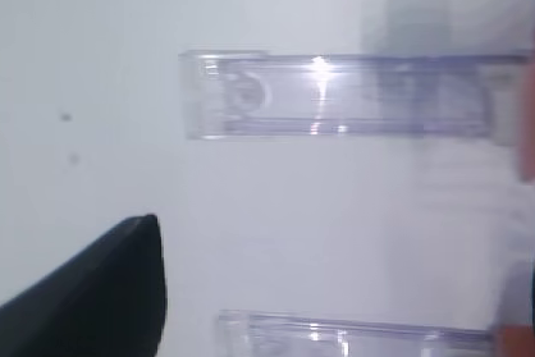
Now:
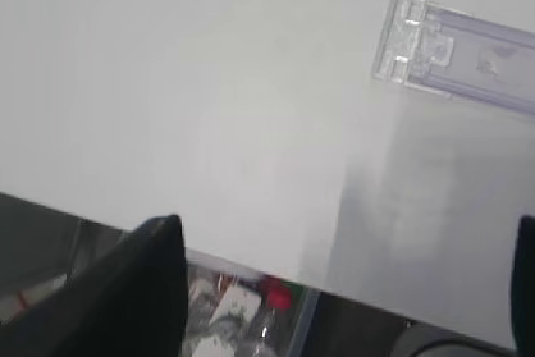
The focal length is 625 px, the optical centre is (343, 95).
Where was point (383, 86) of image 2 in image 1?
out of view
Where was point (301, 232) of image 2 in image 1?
out of view
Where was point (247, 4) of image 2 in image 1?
hidden
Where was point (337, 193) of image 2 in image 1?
out of view
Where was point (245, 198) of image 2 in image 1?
out of view
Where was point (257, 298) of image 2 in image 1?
hidden
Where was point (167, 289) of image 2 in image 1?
on the gripper
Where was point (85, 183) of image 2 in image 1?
out of view
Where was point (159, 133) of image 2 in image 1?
out of view
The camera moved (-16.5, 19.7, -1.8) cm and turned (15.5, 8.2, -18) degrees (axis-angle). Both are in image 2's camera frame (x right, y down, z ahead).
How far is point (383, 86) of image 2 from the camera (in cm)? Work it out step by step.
Same point in image 1: out of view, so can't triangulate
Depth ≈ 27.0 cm
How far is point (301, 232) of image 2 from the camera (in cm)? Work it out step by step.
Same point in image 1: out of view, so can't triangulate
Depth ≈ 26.8 cm
